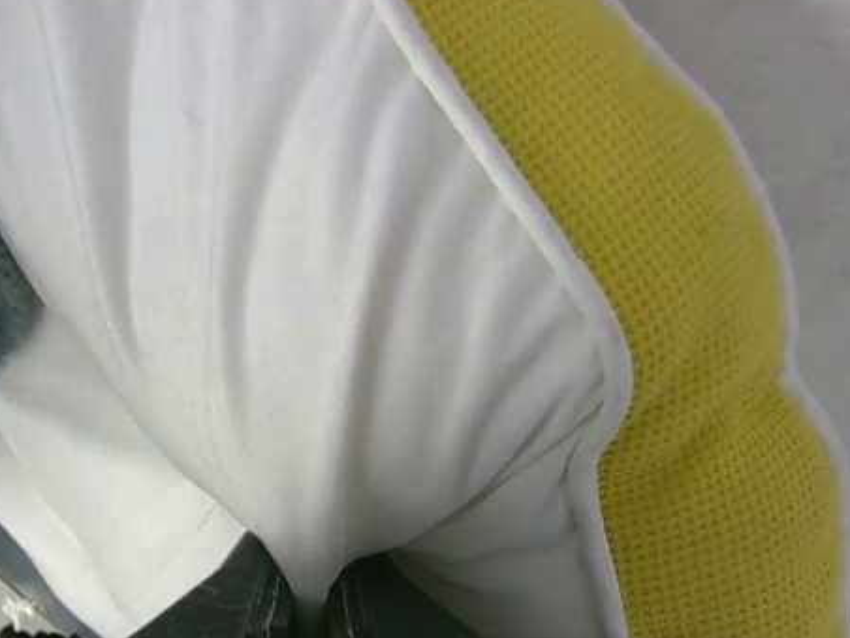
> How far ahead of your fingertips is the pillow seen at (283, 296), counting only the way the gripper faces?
0.010 m.
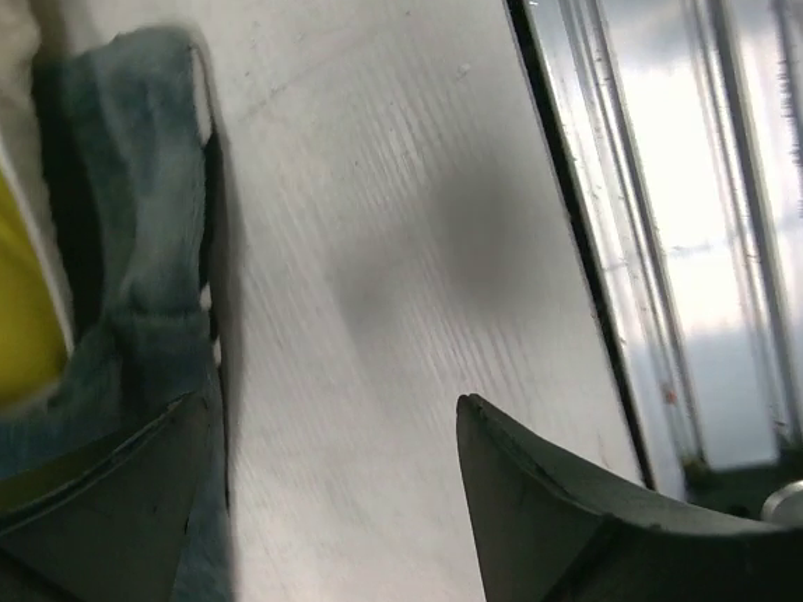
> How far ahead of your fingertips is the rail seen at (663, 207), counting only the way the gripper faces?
0.061 m.
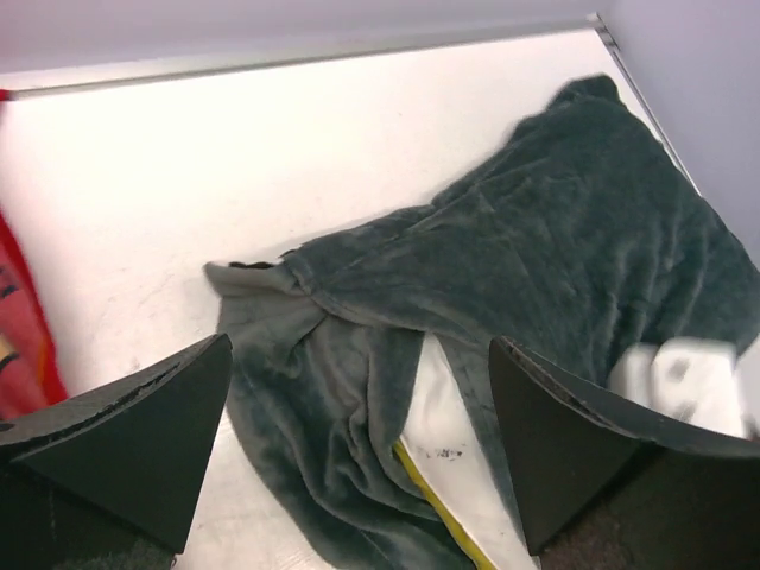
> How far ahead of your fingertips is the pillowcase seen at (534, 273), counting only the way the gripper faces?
0.234 m.
